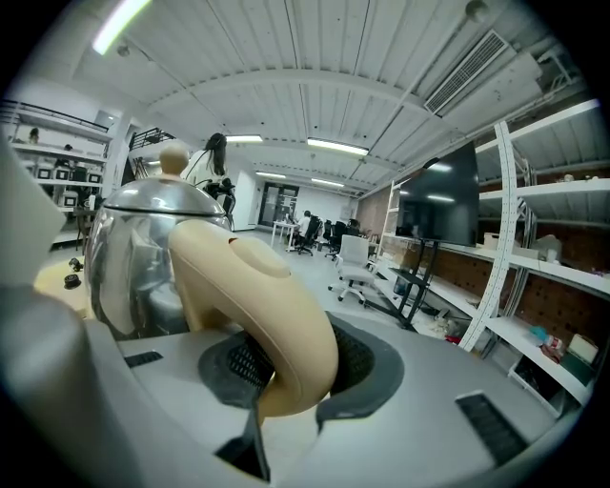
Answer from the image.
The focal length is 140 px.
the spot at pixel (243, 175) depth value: 15.2 ft
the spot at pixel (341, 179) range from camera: 16.4 ft
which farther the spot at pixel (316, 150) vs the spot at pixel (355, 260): the spot at pixel (316, 150)
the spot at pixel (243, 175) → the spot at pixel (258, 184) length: 2.3 ft
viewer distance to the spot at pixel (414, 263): 4.9 ft
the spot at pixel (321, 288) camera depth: 6.7 ft
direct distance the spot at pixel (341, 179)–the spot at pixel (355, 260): 13.0 ft
